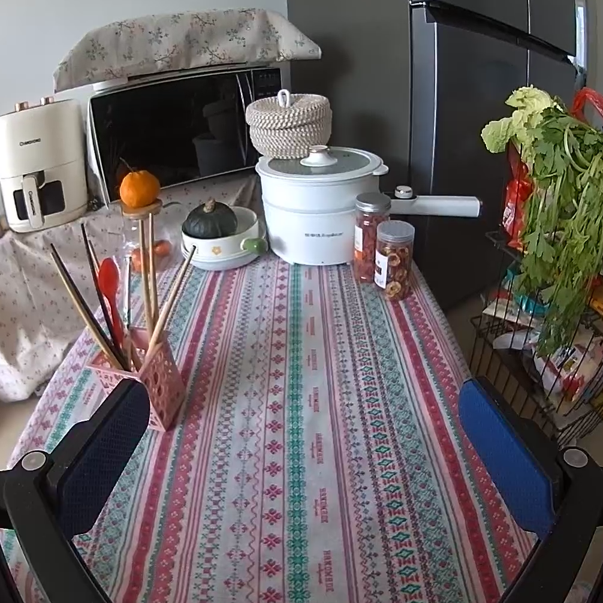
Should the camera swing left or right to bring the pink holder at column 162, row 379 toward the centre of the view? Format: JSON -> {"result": "left"}
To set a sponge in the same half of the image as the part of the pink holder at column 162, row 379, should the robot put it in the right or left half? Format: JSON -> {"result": "left"}
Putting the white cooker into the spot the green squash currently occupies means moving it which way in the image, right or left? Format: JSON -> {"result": "left"}
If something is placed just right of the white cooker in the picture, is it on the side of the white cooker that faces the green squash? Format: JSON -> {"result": "no"}
